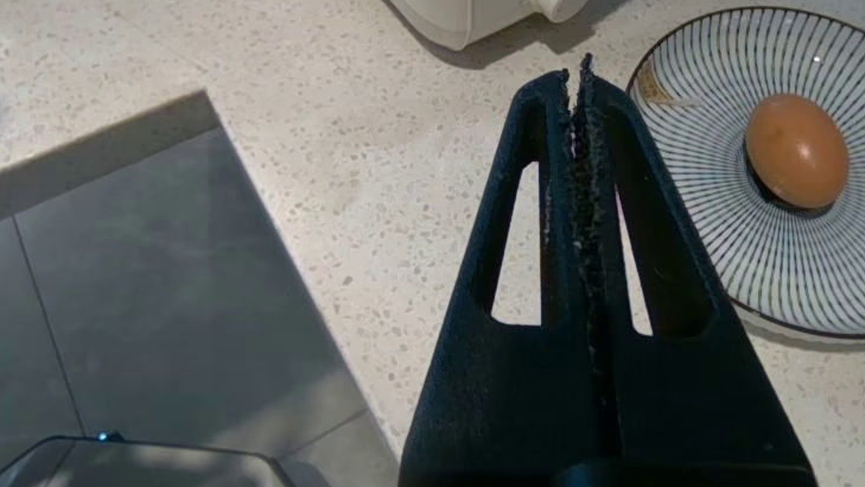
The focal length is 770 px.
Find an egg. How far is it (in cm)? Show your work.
Position in the image: (797, 150)
Edge pixels: (767, 97), (826, 207)
Span in pixels = sqrt((826 - 767)**2 + (207 - 97)**2) = 125 px
Physical span ~ 5.9 cm
Depth = focal length * physical span / span in pixels = 770 * 5.9 / 125 = 36.3 cm
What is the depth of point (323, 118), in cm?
39.3
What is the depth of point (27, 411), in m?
1.088
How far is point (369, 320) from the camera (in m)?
0.339
